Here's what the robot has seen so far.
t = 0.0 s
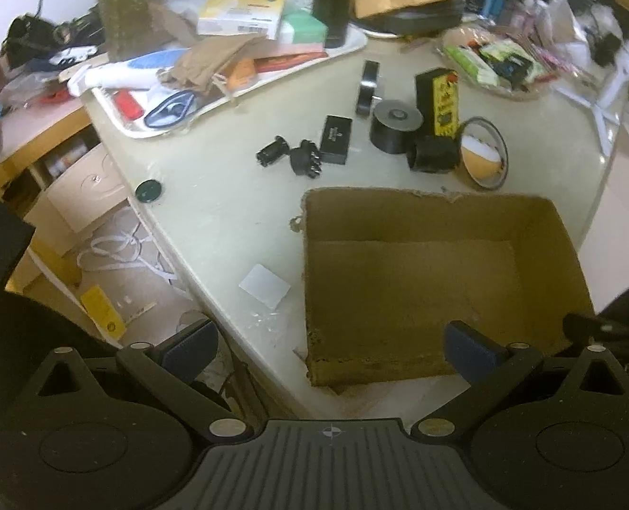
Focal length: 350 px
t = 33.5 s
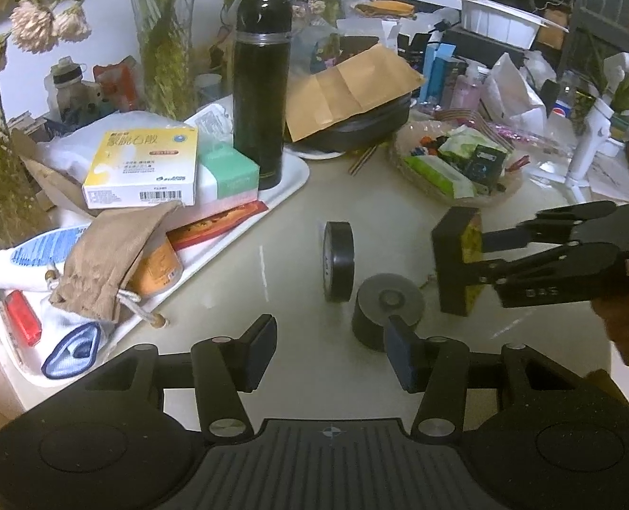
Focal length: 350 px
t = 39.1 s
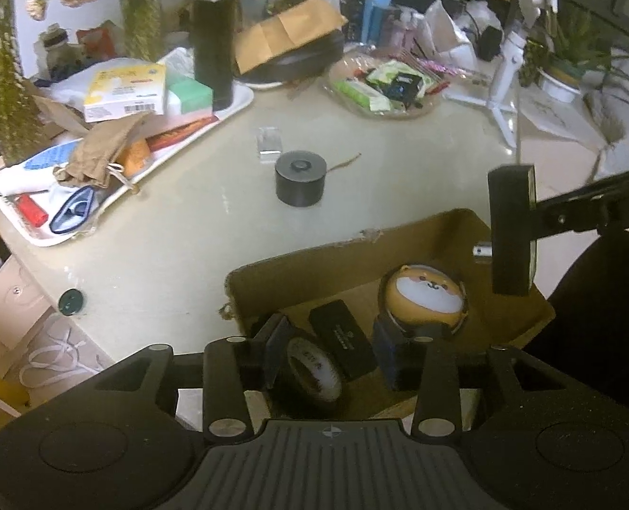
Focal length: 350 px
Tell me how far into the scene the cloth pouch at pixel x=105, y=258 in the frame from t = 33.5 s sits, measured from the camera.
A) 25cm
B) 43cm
A) 25cm
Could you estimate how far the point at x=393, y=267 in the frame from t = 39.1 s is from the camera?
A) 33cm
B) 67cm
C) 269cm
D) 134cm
A) 33cm
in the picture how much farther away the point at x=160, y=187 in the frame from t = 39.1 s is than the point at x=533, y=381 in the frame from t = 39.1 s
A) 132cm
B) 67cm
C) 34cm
C) 34cm
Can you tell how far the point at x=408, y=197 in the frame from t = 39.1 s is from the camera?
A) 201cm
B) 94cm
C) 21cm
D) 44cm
D) 44cm
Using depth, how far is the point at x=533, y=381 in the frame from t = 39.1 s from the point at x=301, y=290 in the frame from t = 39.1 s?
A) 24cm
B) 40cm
A) 24cm
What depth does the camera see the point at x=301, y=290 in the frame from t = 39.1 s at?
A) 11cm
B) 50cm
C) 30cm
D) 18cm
C) 30cm
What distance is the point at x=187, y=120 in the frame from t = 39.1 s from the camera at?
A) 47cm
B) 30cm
A) 47cm
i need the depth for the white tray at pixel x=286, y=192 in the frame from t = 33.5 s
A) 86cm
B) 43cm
B) 43cm
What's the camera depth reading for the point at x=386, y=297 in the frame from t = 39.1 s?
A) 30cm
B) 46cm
A) 30cm
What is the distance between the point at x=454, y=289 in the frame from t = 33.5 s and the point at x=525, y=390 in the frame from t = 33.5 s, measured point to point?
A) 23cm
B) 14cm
A) 23cm
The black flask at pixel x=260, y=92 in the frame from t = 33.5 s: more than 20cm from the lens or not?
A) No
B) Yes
B) Yes
